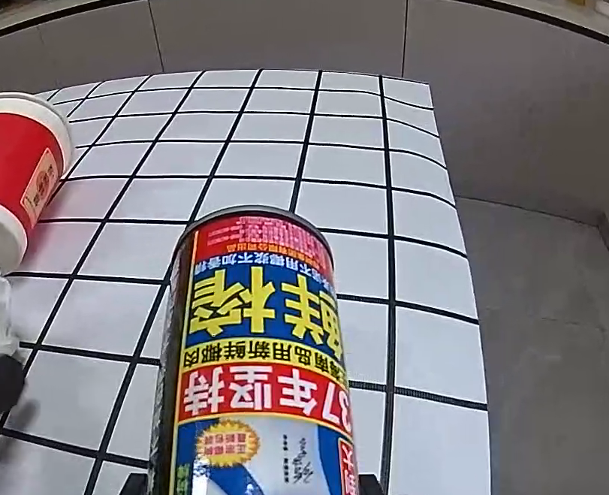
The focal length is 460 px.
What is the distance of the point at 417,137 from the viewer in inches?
11.15

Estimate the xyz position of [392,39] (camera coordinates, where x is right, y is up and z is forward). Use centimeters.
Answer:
(28.1, 66.3, 132.7)

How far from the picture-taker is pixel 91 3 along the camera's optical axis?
4.292 feet

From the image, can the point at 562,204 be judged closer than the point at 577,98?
No

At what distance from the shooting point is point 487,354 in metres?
1.200

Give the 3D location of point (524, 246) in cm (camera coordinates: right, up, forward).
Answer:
(78.8, 4.2, 153.4)

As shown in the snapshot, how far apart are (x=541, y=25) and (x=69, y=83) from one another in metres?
1.603

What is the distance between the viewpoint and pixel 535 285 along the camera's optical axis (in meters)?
1.400

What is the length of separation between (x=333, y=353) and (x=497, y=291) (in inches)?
55.12

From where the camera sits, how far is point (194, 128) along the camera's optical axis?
286 mm

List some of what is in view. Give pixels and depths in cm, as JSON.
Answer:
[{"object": "can", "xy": [256, 450], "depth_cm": 8.3}]

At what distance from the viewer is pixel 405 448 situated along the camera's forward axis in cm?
13.5

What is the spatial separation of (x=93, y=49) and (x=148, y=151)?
1.464 metres

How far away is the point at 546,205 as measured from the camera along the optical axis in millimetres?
1648

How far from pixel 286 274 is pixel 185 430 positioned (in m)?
0.049

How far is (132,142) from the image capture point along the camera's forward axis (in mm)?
278

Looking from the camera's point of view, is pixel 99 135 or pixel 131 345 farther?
pixel 99 135

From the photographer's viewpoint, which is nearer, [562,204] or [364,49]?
[364,49]
